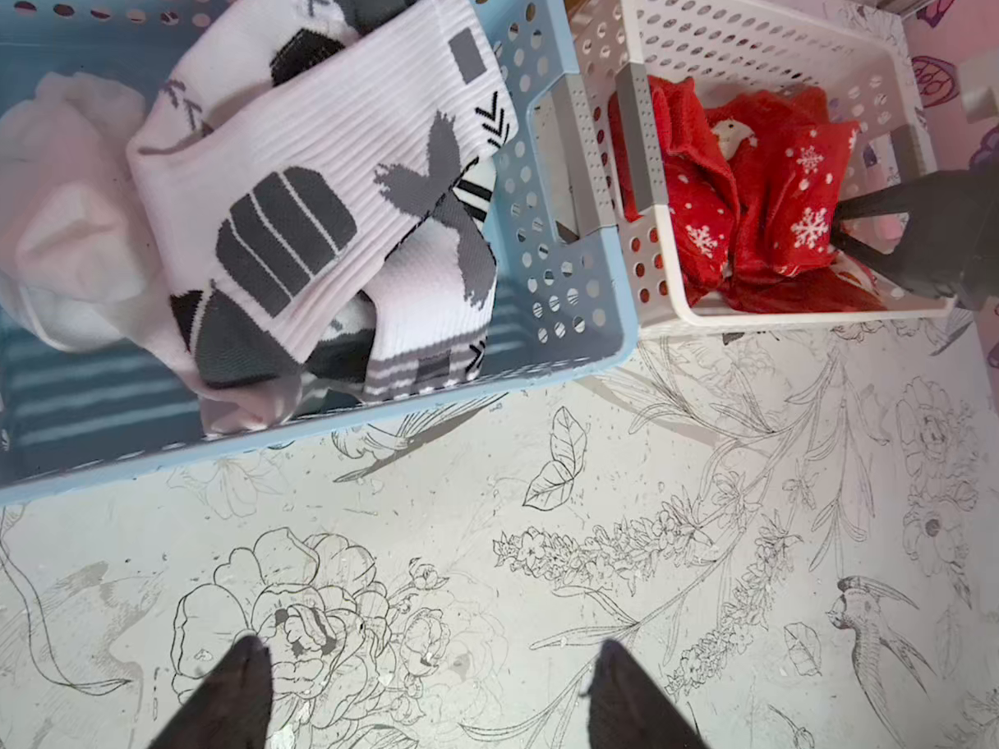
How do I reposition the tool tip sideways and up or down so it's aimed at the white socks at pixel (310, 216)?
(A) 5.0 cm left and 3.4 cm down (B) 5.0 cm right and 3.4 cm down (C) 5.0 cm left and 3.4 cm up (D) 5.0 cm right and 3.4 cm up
C
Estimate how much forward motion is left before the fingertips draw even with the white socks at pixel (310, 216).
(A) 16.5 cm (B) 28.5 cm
A
